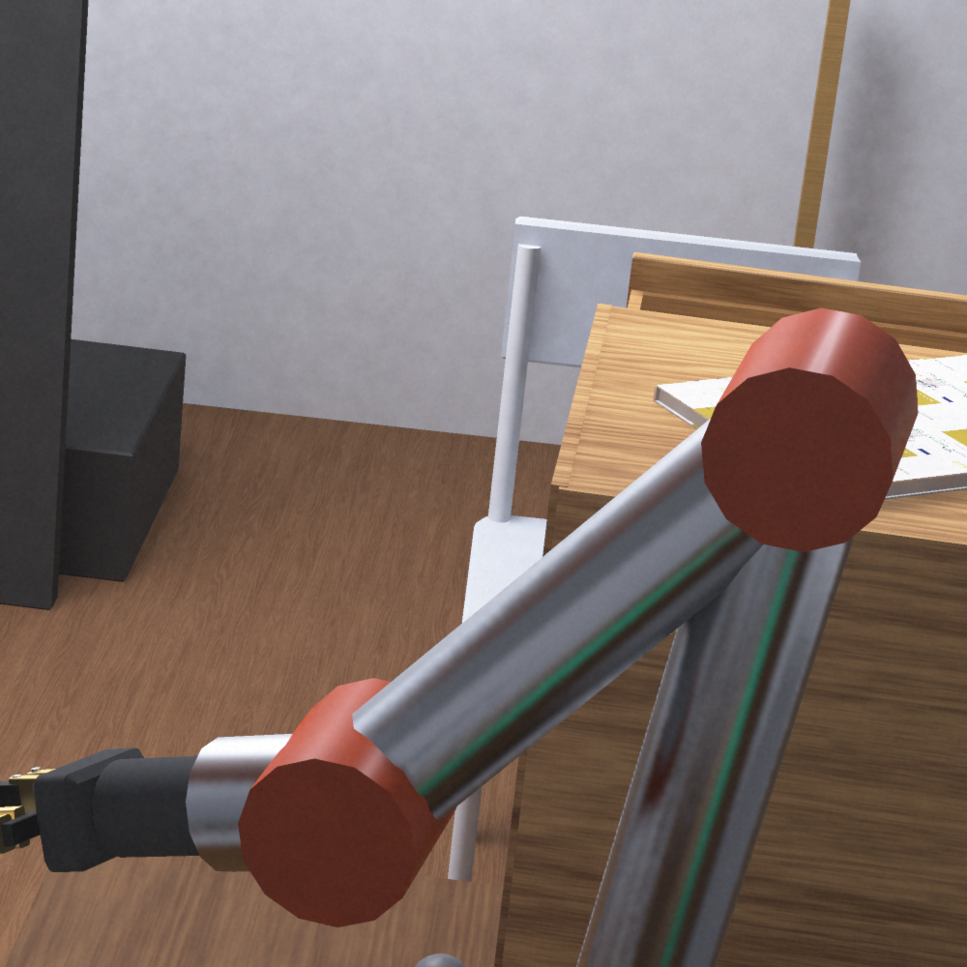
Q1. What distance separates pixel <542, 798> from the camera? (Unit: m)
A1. It's 1.54 metres away.

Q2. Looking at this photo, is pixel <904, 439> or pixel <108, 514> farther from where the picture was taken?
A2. Pixel <108, 514> is the more distant one.

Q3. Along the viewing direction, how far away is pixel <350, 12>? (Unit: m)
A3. That's 4.98 metres.

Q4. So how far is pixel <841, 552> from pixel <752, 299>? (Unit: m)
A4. Around 0.67 metres, point to point.

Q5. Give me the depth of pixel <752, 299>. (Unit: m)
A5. Estimated at 1.90 metres.

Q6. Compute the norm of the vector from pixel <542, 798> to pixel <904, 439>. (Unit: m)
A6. 0.39 metres or so.

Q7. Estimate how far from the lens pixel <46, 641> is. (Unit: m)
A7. The camera is 4.28 metres from pixel <46, 641>.

